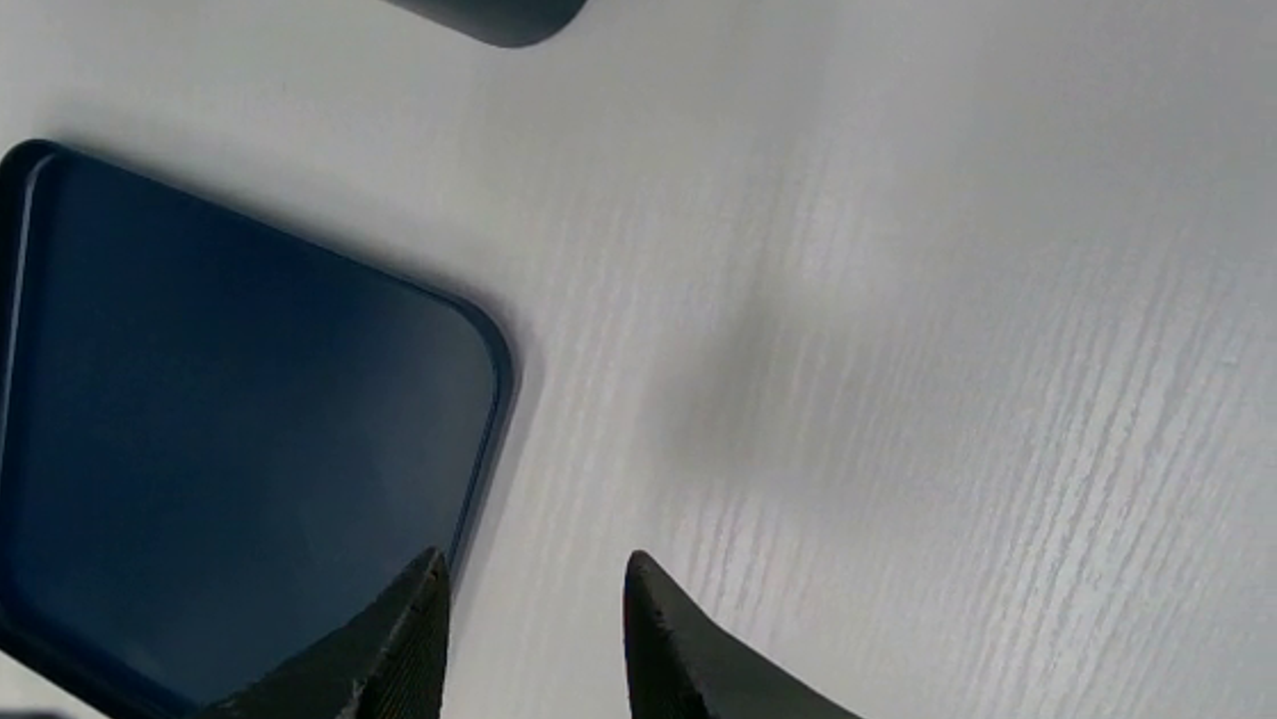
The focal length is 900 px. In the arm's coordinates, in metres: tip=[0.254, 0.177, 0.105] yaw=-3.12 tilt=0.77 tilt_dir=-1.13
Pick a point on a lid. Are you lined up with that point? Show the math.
Lid: pixel (231, 421)
Spot straight below the gripper: (668, 475)
Error right in the picture ≈ -0.139 m
Error up in the picture ≈ 0.007 m
Picture right, in the arm's axes = (cos(yaw), sin(yaw)) = (cos(-3.12), sin(-3.12)) = (-1.000, -0.022)
Picture up, in the arm's axes = (-sin(yaw), cos(yaw)) = (0.022, -1.000)
Move = error right · picture right + error up · picture up = -0.139 · (-1.000, -0.022) + 0.007 · (0.022, -1.000) = (0.139, -0.004) m
New position = tip + move = (0.254, 0.177) + (0.139, -0.004) = (0.393, 0.173) m
Length of the move = √(0.139² + (-0.004)²) = 0.139 m
Lined up (within 0.02 m)? 0.139 ≥ 0.02, so no
